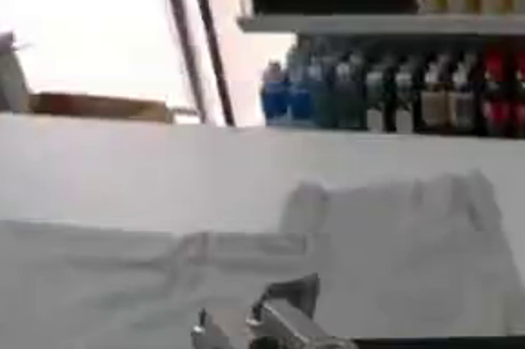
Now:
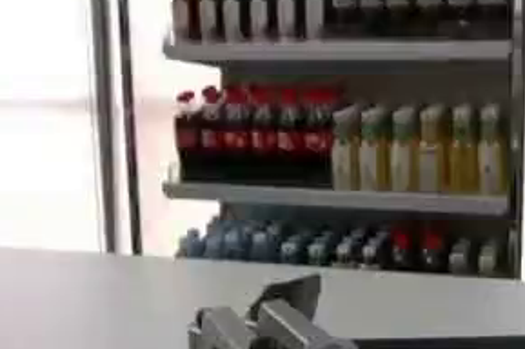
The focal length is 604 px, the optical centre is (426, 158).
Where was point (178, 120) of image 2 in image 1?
out of view
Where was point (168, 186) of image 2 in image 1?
[241, 20]
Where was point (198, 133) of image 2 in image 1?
out of view
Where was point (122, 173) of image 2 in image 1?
[192, 1]
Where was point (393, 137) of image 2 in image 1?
out of view
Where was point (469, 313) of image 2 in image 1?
out of view
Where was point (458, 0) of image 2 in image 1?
out of view
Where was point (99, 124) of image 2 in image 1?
out of view
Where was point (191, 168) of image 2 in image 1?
out of view
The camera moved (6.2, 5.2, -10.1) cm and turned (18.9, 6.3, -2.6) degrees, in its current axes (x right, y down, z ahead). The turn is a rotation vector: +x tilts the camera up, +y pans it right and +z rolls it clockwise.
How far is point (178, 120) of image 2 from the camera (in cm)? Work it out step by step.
Match in image 1: out of view, so can't triangulate
Estimated depth ≈ 156.0 cm
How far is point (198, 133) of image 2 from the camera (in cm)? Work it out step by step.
Match in image 1: out of view, so can't triangulate
Estimated depth ≈ 154.6 cm
